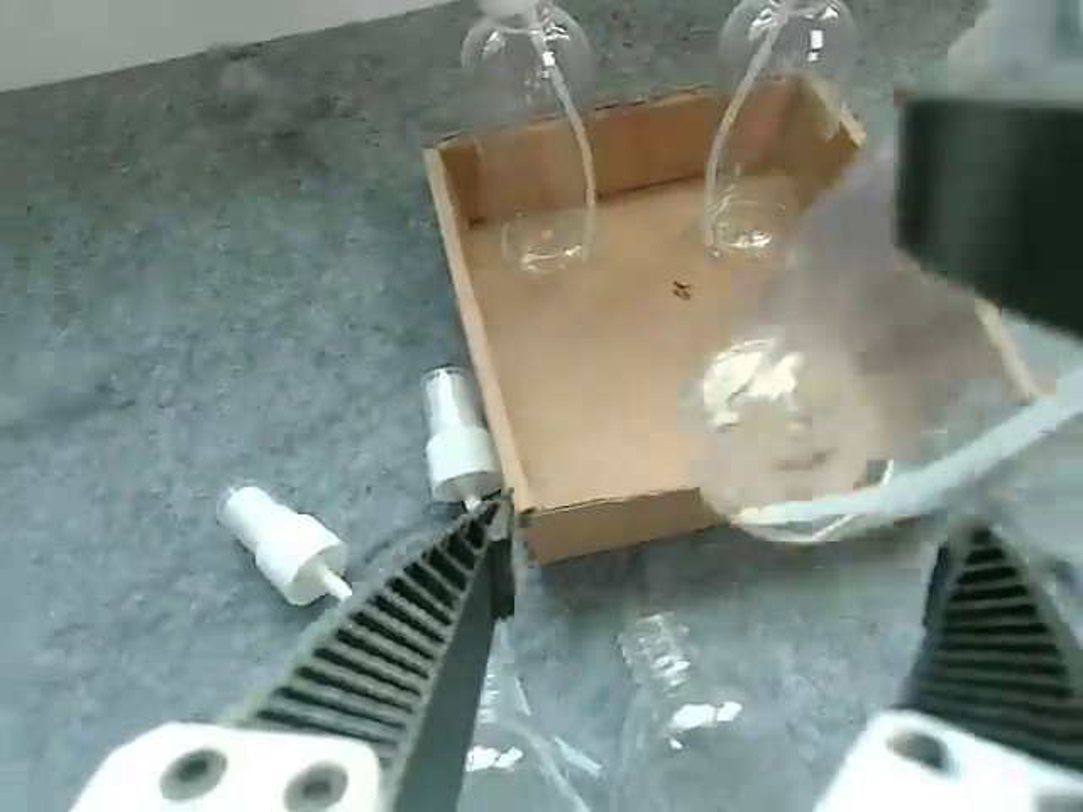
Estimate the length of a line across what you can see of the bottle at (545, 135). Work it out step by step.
True size ≈ 3.7 cm
Edges: (476, 137), (586, 134)
Size in pixels = √((586 - 476)² + (137 - 134)²) = 110 px
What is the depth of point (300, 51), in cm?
37.3
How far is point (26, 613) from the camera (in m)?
0.23
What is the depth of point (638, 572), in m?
0.23
